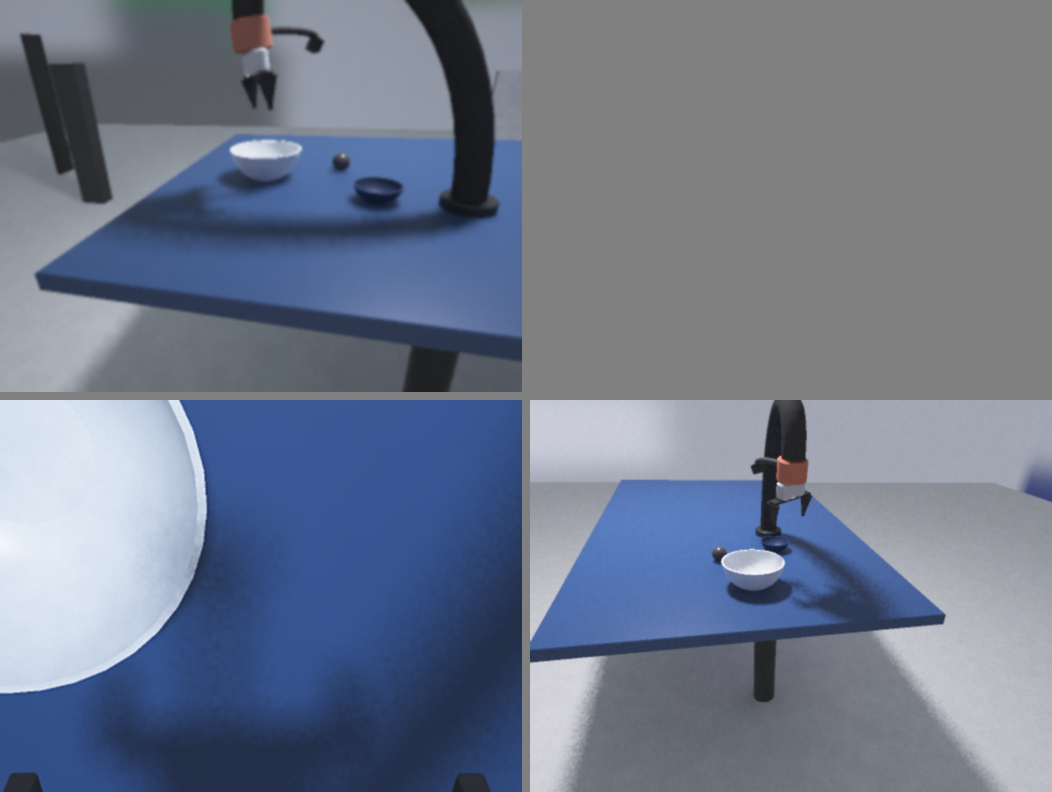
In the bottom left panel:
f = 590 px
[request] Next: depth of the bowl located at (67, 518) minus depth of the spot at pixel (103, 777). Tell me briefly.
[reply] Looks like -8.3cm.
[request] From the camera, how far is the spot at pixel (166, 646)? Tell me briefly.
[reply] About 30.8cm.
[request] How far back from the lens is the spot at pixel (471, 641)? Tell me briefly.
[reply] 32.7cm, roughly.
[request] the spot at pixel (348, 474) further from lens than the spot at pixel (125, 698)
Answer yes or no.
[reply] No.
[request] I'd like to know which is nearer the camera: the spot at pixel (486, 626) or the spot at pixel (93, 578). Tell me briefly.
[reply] The spot at pixel (93, 578) sits closer.
